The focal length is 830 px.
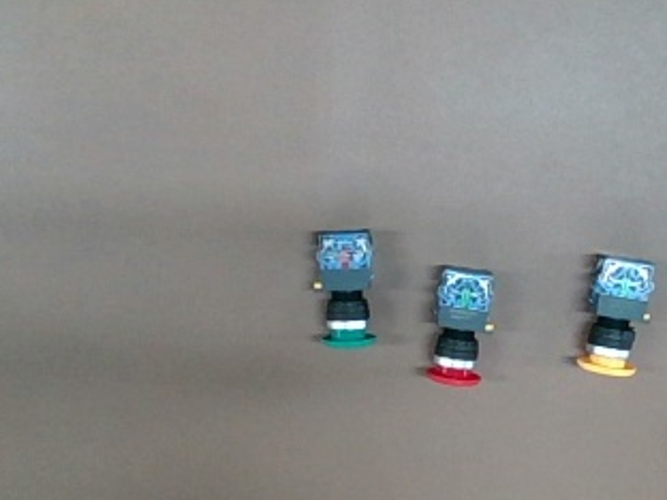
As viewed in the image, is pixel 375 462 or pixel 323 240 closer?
pixel 323 240

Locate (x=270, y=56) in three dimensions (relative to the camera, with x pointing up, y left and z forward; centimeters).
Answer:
(12.7, 4.1, 55.6)

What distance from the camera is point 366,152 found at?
1.826 ft

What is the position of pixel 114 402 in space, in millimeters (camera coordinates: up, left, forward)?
(-111, 157, 601)

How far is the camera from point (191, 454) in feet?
1.965

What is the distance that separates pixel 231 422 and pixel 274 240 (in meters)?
0.135

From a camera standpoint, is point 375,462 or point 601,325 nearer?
point 601,325

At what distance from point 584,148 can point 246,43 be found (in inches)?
9.16

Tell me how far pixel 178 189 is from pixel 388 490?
25.9 cm

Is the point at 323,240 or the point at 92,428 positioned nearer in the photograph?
the point at 323,240

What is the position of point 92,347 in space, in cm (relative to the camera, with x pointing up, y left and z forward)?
(-7.0, 17.1, 59.7)

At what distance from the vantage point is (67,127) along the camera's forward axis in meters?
0.579

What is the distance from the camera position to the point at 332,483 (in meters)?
0.590

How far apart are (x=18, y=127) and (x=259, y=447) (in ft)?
0.912

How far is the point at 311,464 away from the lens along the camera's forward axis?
590 millimetres

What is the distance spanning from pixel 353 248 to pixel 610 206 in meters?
0.173

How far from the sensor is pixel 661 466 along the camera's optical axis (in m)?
0.560

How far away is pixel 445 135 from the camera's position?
54.9 cm

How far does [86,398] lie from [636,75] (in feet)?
1.442

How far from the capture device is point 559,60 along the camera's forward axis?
0.534 m

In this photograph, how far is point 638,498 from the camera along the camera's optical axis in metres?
0.566
